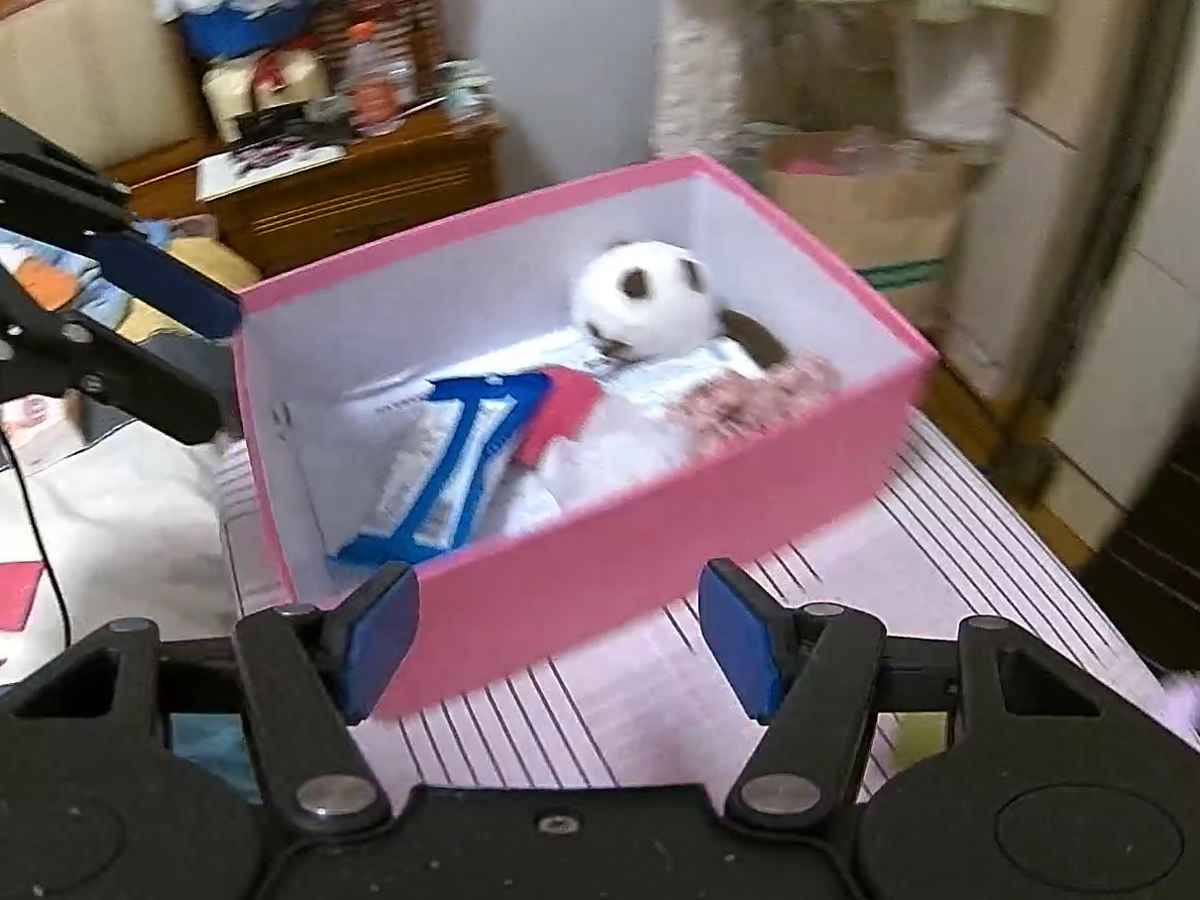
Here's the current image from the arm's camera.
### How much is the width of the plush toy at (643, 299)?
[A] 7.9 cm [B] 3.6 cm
A

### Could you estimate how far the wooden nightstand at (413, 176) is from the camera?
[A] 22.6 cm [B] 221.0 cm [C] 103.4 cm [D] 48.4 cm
C

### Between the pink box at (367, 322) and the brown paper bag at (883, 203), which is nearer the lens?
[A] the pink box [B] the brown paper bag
A

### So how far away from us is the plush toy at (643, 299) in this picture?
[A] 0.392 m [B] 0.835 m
A

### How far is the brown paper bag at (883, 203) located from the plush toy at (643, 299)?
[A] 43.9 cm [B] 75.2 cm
B

